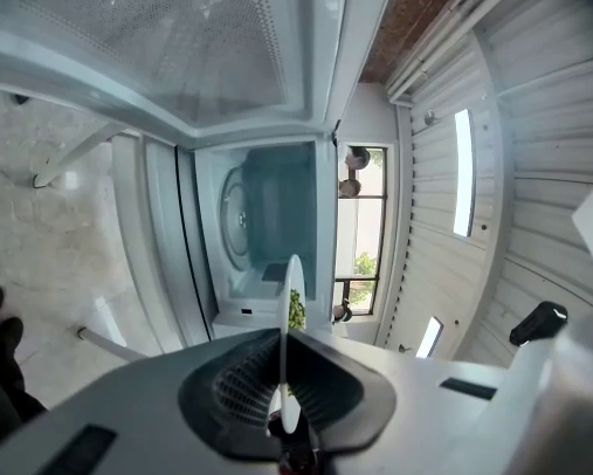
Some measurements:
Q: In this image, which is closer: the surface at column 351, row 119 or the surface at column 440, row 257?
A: The surface at column 440, row 257
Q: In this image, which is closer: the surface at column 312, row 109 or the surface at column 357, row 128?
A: The surface at column 312, row 109
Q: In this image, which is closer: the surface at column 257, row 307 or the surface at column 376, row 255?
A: The surface at column 257, row 307
